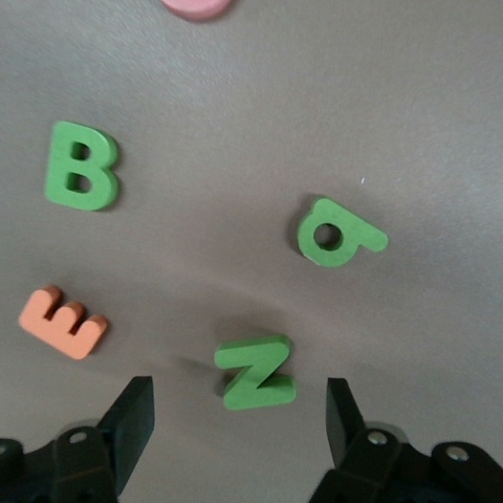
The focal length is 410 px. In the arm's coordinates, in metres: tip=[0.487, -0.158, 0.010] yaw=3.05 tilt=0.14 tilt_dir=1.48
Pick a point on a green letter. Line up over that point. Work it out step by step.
Green letter: at (73, 138)
Where the gripper would land: (240, 392)
Error right in the image ~ -0.057 m
Error up in the image ~ 0.107 m
Image right, in the arm's axes = (cos(yaw), sin(yaw)) = (cos(3.05), sin(3.05)) = (-0.996, 0.091)
Image up, in the arm's axes = (-sin(yaw), cos(yaw)) = (-0.091, -0.996)
Move = error right * image right + error up * image up = -0.057 * (-0.996, 0.091) + 0.107 * (-0.091, -0.996) = (0.047, -0.112) m
New position = tip + move = (0.487, -0.158) + (0.047, -0.112) = (0.534, -0.270) m
Length of the move = sqrt(0.047**2 + (-0.112)**2) = 0.121 m
Already lined up (within 0.02 m)? 0.121 >= 0.02, so no
